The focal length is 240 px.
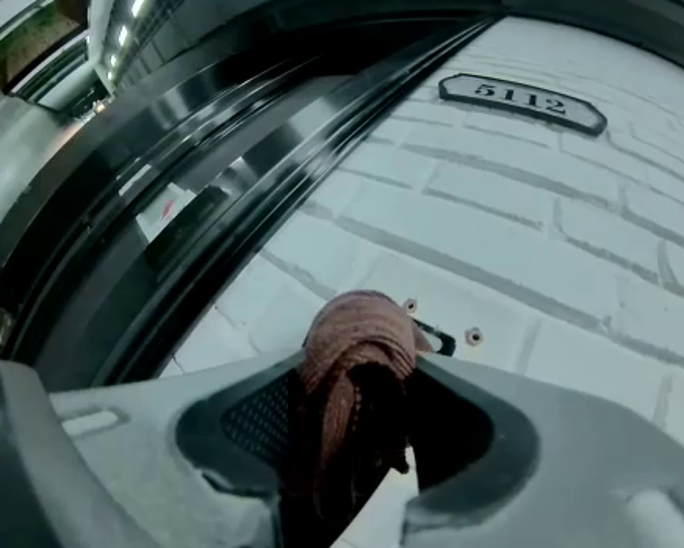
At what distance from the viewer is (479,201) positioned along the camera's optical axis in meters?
0.189

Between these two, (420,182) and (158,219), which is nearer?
(420,182)

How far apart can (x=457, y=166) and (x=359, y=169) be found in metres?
0.109

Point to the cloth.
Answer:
(352, 354)

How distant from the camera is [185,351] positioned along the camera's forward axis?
196mm

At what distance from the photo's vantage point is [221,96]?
914mm

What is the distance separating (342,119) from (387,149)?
68 millimetres

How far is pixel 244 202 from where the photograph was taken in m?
0.211

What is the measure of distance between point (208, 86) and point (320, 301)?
2194mm

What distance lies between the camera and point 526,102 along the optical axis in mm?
228

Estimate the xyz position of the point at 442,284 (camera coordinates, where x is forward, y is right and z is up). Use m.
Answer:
(0.168, 0.074, -0.009)

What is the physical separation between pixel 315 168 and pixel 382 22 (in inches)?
47.62

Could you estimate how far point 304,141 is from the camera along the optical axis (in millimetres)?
232

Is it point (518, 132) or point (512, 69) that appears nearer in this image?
point (518, 132)

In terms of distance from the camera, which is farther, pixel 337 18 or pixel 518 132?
pixel 337 18

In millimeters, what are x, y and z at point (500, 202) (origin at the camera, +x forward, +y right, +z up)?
(183, 145, 61)

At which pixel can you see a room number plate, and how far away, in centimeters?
(520, 102), 23.0 centimeters

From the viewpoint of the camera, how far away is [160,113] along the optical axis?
1277 mm

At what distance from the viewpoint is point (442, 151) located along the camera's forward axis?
0.758ft
